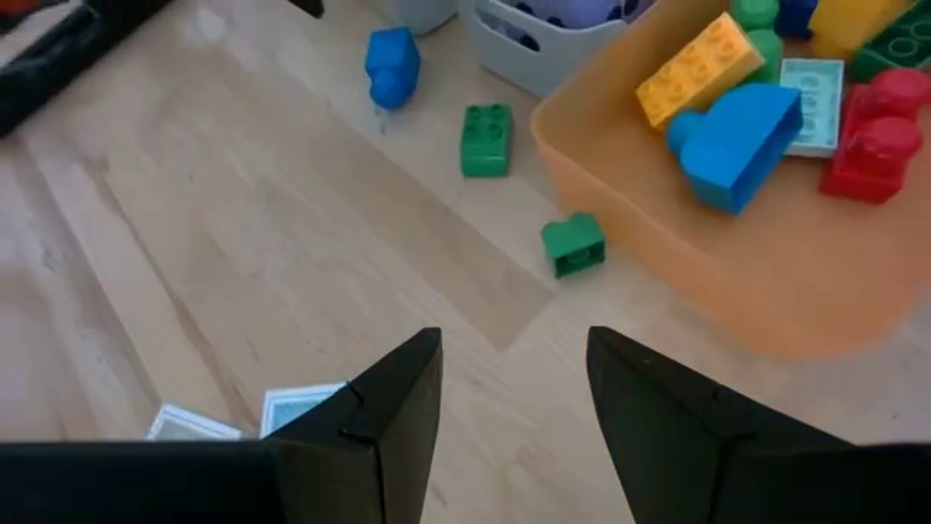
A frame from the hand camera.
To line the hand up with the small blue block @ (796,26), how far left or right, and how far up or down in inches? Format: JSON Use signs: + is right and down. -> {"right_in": 7.8, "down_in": -3.7}
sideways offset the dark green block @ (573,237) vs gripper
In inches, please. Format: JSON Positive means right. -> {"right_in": 1.9}
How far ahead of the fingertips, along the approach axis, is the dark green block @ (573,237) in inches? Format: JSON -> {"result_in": 6.0}
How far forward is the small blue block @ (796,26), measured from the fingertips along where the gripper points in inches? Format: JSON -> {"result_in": 9.3}
